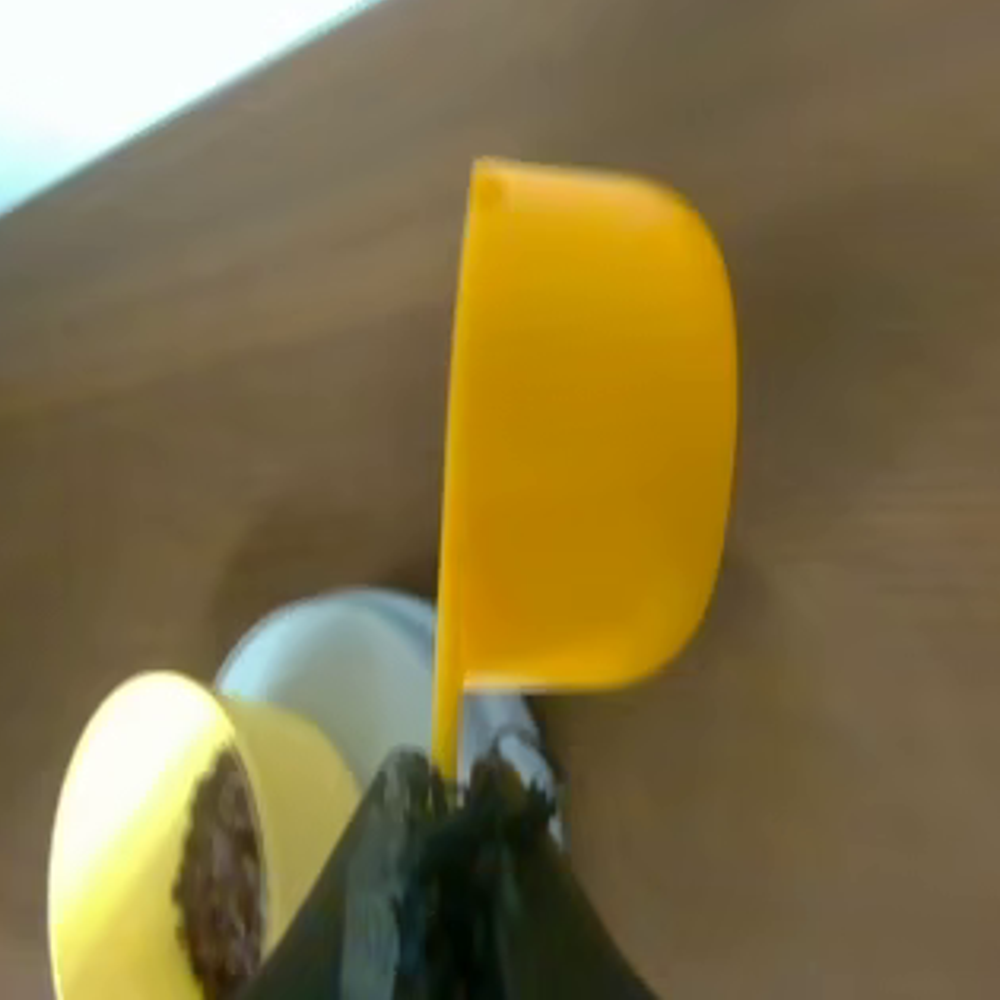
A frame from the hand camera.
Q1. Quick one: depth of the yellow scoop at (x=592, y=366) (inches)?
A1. Looking through the camera, the yellow scoop at (x=592, y=366) is about 4.0 in away.

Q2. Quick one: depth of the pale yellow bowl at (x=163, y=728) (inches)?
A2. Looking through the camera, the pale yellow bowl at (x=163, y=728) is about 12.8 in away.

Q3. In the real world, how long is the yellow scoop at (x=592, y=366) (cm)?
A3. The length of the yellow scoop at (x=592, y=366) is about 5.6 cm.

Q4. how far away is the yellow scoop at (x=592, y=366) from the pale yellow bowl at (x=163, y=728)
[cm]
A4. A string stretched from the pale yellow bowl at (x=163, y=728) to the yellow scoop at (x=592, y=366) would measure 26.7 cm.

